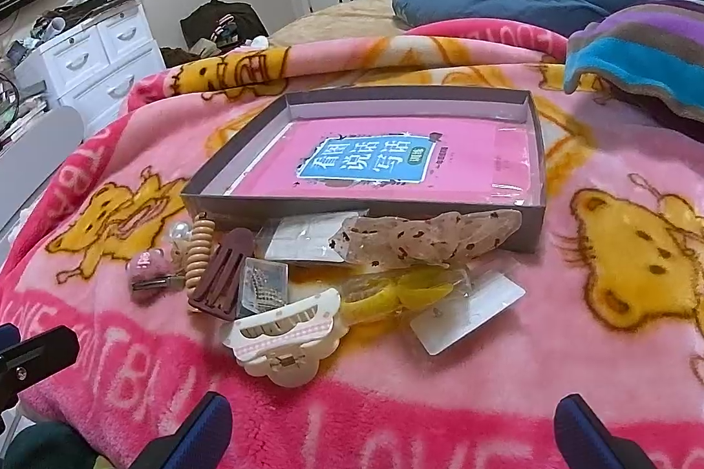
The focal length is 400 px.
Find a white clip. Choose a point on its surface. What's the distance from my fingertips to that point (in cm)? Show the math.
Where the fingertips would meet: at (397, 398), depth ≈ 12.9 cm
White clip: at (280, 345), depth ≈ 21.2 cm
Ahead = object depth - fingertip depth = 21.2 - 12.9 = 8.3 cm
Right of the fingertips ≈ -6.4 cm
Down from the fingertips ≈ -0.5 cm
Straight-line distance = √(ahead² + right² + down²) = √(8.3² + (-6.4)² + (-0.5)²) = 10.5 cm
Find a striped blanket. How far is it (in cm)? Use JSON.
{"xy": [664, 39], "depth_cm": 27.5}
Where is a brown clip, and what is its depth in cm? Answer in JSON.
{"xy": [215, 295], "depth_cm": 24.2}
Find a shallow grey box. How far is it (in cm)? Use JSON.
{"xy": [510, 105], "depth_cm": 40.1}
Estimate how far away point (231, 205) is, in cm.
30.3
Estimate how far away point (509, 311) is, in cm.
23.7
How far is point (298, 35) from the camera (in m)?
0.96
